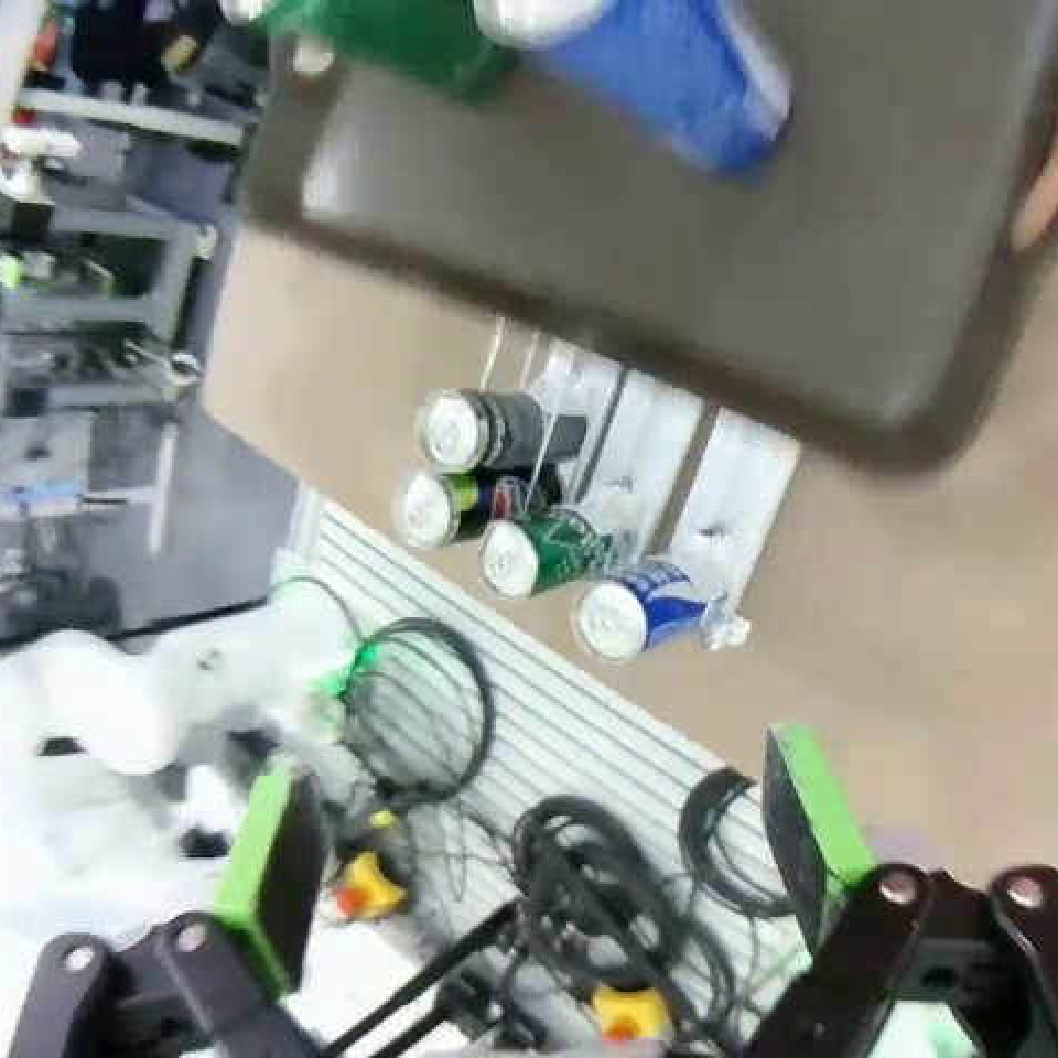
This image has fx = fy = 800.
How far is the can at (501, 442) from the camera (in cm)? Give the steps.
Physical span ≈ 5.1 cm
Endpoints: (501, 395), (501, 470)
Span in the image = 470 − 395 = 75 px
Depth = focal length × physical span / span in the image = 800 × 5.1 / 75 = 54.4 cm
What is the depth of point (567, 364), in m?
0.62
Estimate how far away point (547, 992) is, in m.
0.94
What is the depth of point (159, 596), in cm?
270.4
